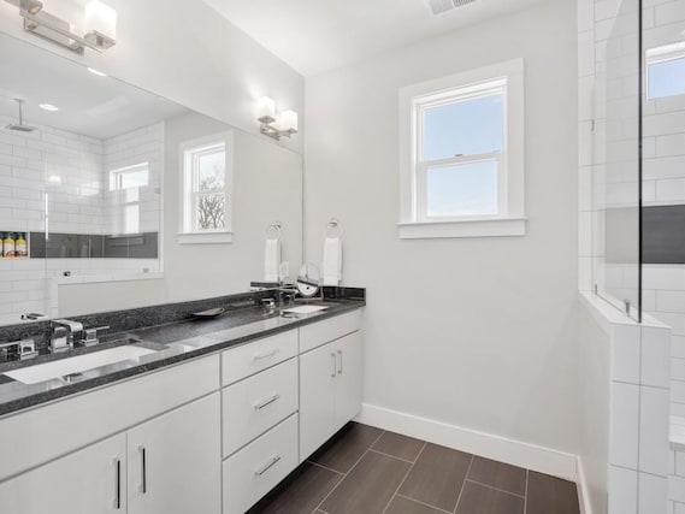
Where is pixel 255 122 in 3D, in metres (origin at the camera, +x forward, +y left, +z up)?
(2.49, 0.60, 0.95)

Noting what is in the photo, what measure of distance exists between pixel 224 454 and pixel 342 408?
1.01m

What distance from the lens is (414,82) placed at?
243 cm

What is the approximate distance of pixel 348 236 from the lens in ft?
8.80

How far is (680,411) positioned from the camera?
0.95 meters

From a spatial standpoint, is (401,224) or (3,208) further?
(401,224)

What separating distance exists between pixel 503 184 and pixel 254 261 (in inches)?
68.0

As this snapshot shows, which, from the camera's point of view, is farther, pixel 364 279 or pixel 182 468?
pixel 364 279

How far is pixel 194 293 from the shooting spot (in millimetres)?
2060

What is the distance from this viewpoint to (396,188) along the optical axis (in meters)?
2.48

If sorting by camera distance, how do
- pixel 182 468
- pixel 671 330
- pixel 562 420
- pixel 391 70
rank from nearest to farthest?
pixel 671 330, pixel 182 468, pixel 562 420, pixel 391 70

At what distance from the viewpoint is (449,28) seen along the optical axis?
2.26 meters

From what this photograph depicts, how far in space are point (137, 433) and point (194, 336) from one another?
0.47 m

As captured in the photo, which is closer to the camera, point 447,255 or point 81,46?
point 81,46

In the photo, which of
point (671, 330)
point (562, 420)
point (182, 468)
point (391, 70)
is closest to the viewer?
point (671, 330)

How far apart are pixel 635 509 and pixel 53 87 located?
2.54 m

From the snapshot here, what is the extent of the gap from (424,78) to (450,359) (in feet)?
6.18

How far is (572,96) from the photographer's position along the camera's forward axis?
1948 millimetres

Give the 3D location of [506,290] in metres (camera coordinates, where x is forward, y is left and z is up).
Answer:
(2.13, -1.00, -0.20)

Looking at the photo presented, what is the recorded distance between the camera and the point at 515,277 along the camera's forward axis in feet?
6.91

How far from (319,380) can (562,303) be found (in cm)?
147

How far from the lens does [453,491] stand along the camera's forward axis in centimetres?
186

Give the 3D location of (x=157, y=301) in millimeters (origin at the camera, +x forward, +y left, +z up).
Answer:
(1868, 970, -233)
